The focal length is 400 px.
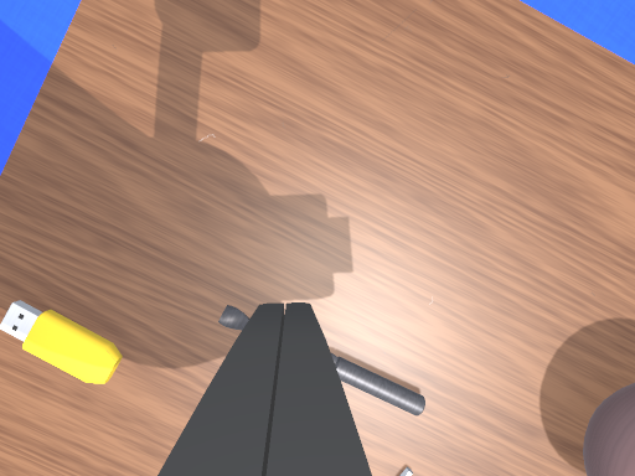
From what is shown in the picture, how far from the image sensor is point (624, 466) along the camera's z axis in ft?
0.444

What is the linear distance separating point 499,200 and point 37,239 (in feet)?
0.623

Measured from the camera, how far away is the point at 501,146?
0.166 meters

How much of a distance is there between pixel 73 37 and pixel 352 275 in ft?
0.478

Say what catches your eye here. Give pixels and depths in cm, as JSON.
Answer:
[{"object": "plug", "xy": [62, 342], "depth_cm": 15.8}]

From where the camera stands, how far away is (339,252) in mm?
167

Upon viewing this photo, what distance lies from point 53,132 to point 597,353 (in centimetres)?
24.4

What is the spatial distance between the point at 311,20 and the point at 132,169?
0.307ft

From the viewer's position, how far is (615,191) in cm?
16.9

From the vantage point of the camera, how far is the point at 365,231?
167 millimetres

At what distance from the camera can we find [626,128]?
167 mm

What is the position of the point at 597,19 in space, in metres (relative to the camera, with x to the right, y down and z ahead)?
(0.114, -0.089, 0.164)

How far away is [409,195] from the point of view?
166 millimetres

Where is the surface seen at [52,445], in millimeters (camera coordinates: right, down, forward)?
(-111, 87, 169)

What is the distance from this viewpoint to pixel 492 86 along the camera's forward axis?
0.540 feet
